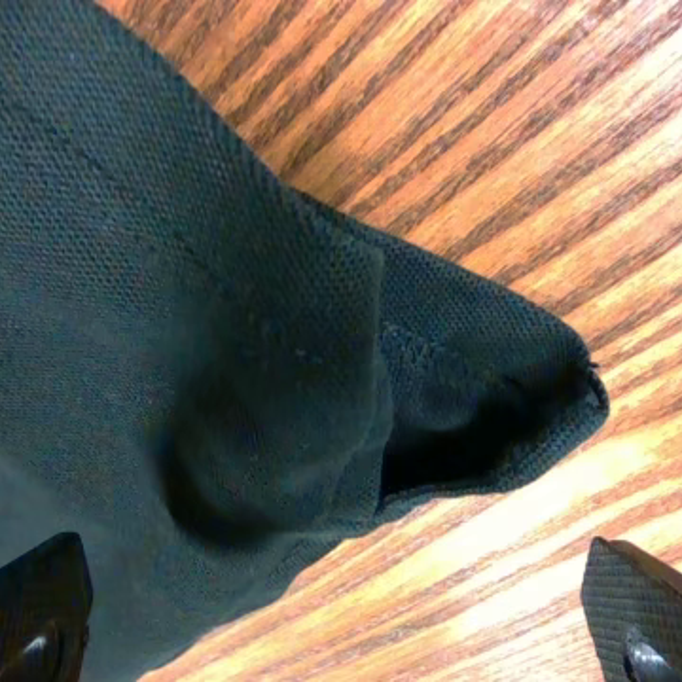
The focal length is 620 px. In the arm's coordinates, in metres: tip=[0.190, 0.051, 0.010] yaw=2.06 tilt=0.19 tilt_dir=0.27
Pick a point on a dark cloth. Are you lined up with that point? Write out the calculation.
Dark cloth: pixel (93, 341)
Where the gripper would land: (351, 524)
Error right in the picture ≈ -0.040 m
Error up in the picture ≈ 0.029 m
Picture right, in the arm's axes = (cos(yaw), sin(yaw)) = (cos(2.06), sin(2.06)) = (-0.470, 0.883)
Picture up, in the arm's axes = (-sin(yaw), cos(yaw)) = (-0.883, -0.470)
Move = error right × picture right + error up × picture up = -0.040 × (-0.470, 0.883) + 0.029 × (-0.883, -0.470) = (-0.007, -0.049) m
New position = tip + move = (0.190, 0.051) + (-0.007, -0.049) = (0.183, 0.002) m
Distance to move = √((-0.007)² + (-0.049)²) = 0.049 m
Lined up (within 0.02 m)? 0.049 ≥ 0.02, so no
